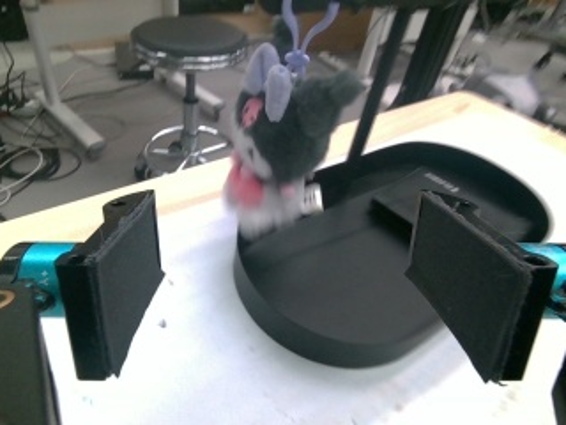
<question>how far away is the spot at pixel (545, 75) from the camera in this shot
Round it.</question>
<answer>About 289 cm from the camera.</answer>
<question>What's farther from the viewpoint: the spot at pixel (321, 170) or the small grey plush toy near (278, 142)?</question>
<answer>The spot at pixel (321, 170) is the more distant one.</answer>
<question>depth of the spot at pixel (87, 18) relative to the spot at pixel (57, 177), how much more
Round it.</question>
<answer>Depth difference is 20 cm.</answer>
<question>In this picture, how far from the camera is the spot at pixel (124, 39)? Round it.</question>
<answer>Its depth is about 206 cm.</answer>
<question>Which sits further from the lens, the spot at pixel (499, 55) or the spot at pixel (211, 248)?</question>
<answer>It would be the spot at pixel (499, 55).</answer>
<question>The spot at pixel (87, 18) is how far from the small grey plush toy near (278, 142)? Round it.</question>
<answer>That's roughly 160 cm.</answer>
